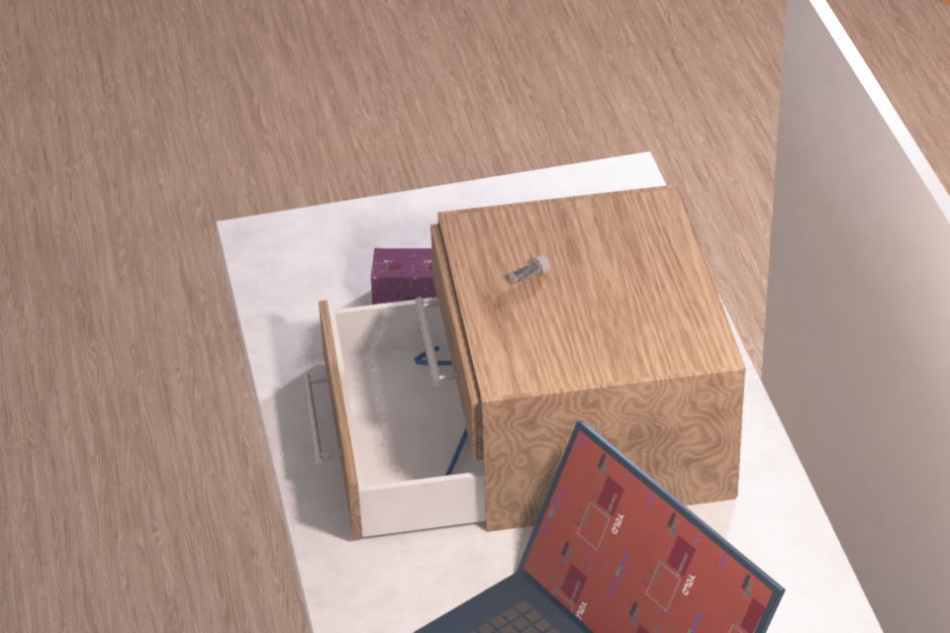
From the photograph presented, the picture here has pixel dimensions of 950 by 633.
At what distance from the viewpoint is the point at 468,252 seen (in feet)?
9.996

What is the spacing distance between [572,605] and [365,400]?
47.4 cm

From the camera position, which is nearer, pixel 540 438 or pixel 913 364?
pixel 540 438

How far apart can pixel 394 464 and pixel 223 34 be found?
2.369 m

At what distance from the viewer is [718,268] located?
179.36 inches

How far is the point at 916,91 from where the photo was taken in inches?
196.31

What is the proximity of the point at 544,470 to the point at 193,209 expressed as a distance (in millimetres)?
1987

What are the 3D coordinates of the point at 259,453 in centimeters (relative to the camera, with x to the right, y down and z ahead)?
(-38.3, 24.4, 419.8)

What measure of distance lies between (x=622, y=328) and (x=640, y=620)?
380 mm

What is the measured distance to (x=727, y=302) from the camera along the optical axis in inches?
176.32

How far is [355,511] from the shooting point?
115.22 inches

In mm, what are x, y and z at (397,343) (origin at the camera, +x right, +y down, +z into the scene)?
(-106, 37, 3221)

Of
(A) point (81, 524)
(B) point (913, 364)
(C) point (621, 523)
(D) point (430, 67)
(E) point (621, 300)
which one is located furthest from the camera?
(D) point (430, 67)

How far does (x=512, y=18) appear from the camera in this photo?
524.5 centimetres

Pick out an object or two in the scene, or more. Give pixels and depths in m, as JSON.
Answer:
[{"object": "bolt", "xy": [530, 270], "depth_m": 2.989}]

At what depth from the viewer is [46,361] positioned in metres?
4.405

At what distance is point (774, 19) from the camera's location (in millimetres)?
5212

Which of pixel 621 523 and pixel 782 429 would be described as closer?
pixel 621 523
